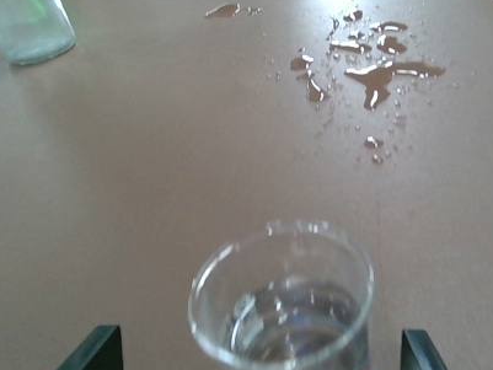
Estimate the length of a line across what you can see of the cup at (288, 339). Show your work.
Actual size ≈ 6.3 cm
Endpoints: (196, 342), (369, 338)
Size in pixels = √((369 − 196)² + (342 − 338)²) = 173 px
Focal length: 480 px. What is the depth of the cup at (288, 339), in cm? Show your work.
Depth = focal length × actual size ÷ size in pixels = 480 × 6.3 ÷ 173 = 17.5 cm
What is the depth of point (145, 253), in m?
0.227
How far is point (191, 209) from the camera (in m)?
0.249
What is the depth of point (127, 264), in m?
0.223
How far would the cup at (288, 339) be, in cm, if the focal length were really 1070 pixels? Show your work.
Depth = focal length × actual size ÷ size in pixels = 1070 × 6.3 ÷ 173 = 39.0 cm
